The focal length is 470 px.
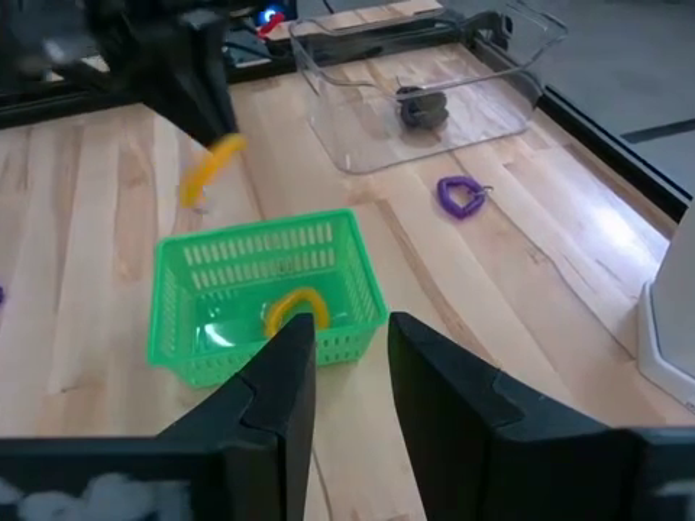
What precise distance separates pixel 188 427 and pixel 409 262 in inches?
14.10

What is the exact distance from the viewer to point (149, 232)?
44.0 cm

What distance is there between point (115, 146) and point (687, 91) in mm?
2668

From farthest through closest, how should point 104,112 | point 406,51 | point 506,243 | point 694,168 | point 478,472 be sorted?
1. point 694,168
2. point 406,51
3. point 104,112
4. point 506,243
5. point 478,472

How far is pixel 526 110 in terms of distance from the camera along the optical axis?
0.523m

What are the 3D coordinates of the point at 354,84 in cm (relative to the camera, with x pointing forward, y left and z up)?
(42.8, -0.5, 16.0)

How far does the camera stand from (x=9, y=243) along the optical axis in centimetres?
43.2

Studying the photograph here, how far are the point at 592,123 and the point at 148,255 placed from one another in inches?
18.78

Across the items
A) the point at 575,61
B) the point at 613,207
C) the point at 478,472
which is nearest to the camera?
the point at 478,472

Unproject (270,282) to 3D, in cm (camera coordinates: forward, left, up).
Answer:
(39.1, 6.5, -1.9)

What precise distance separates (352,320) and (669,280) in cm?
21.2

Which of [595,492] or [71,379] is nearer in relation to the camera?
[595,492]

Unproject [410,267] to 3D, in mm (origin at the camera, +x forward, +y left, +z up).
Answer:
(405, -53, -5)

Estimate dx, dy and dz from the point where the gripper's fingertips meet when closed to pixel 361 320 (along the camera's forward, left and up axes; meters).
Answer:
(0.234, -0.006, -0.026)

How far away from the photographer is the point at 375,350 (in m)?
0.349

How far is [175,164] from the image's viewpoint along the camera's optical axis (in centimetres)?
51.6

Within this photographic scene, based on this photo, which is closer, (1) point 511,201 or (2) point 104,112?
(1) point 511,201

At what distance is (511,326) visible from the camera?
0.362 metres

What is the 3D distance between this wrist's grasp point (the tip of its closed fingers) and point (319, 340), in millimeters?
193

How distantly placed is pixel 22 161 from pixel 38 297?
0.777ft

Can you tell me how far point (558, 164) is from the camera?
0.495 meters

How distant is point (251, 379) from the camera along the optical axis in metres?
0.071

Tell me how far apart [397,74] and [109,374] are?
516mm

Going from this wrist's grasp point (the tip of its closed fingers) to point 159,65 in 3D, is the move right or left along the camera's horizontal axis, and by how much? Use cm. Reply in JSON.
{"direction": "left", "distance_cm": 10.6}

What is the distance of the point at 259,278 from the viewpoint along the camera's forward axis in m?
0.389

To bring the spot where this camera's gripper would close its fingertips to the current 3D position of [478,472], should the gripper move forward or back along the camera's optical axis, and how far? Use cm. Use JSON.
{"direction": "back", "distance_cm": 4.4}
